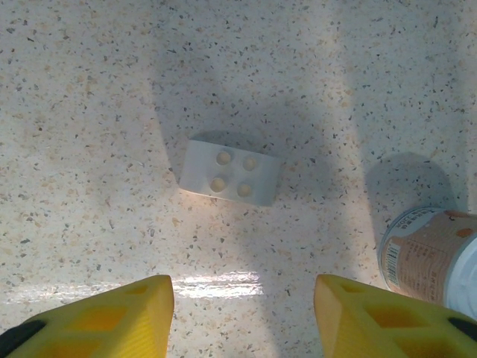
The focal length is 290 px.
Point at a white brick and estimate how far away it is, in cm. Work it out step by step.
Location: (229, 172)
Edge pixels: (184, 161), (277, 184)
Size in pixels = sqrt((277 - 184)^2 + (184 - 161)^2) = 96 px
Real size ≈ 6.1 cm
Distance from the camera = focal length * real size / size in pixels = 290 * 6.1 / 96 = 18.4 cm
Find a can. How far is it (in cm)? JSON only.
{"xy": [428, 253], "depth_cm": 16.8}
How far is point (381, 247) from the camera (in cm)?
20.9
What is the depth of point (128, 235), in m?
0.19
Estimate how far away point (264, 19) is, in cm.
19.2
